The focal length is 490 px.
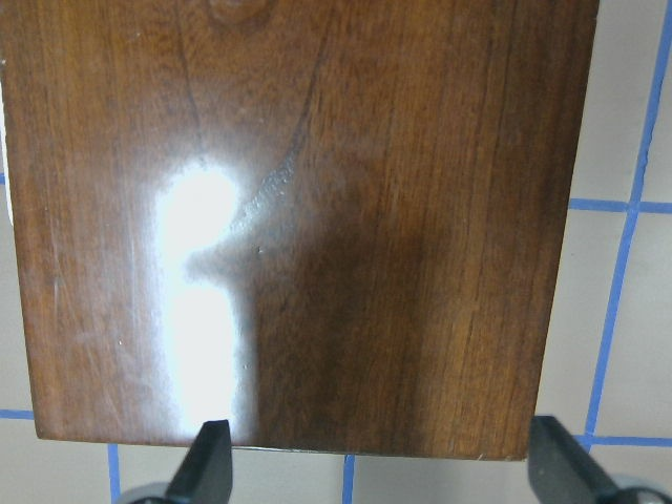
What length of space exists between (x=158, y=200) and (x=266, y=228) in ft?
0.168

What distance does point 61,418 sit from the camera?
9.85 inches

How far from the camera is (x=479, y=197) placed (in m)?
0.225

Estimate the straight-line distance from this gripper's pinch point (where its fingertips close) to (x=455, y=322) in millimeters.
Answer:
94

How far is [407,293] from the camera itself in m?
0.236

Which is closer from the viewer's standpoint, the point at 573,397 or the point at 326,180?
the point at 326,180

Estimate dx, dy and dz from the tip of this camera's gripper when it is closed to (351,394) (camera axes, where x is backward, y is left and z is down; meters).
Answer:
(-0.089, 0.006, 0.014)

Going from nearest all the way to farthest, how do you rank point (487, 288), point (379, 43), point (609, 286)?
point (379, 43) < point (487, 288) < point (609, 286)

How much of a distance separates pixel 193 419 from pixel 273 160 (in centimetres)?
13.9

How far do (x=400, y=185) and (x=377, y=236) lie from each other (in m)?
0.026

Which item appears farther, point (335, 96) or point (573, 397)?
point (573, 397)

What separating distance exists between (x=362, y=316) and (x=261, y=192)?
0.252ft

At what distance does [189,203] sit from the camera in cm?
22.5

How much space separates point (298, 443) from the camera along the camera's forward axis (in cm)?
25.6

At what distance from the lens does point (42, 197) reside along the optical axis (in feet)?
0.734

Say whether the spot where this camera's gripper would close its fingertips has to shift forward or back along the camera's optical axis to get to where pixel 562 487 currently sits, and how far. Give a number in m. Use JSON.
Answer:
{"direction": "back", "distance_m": 0.037}

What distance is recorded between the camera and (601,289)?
0.457 m

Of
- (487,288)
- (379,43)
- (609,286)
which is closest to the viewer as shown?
(379,43)

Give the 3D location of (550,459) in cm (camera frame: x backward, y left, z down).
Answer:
(-13.0, -5.6, 5.5)

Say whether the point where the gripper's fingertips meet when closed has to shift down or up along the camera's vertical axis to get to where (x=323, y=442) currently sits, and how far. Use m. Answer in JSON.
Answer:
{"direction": "down", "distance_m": 0.042}

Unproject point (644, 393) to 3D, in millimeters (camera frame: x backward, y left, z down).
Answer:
(-484, -304, 139)

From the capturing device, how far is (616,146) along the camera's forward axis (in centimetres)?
42.6

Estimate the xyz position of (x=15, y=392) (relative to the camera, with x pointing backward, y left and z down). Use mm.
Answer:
(-481, 321, 137)

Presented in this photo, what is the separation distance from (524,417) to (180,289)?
186 millimetres

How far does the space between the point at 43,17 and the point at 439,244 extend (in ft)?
0.654

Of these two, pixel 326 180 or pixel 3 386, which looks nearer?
pixel 326 180

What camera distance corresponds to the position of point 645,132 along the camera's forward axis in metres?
0.424
